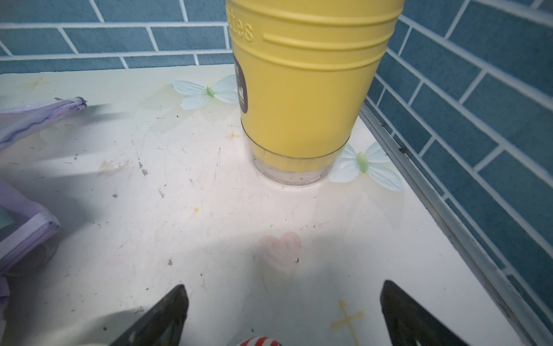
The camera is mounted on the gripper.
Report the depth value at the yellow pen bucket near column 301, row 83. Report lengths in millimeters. Approximately 116 millimeters
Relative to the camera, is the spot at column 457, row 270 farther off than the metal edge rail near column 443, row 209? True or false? False
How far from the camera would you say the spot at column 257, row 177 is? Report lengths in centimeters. Approximately 20.7 centimeters
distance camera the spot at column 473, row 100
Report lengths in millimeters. Approximately 215 millimeters
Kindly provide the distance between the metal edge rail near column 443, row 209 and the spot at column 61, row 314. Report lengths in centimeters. Approximately 35.5 centimeters
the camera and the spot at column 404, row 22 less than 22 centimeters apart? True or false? False
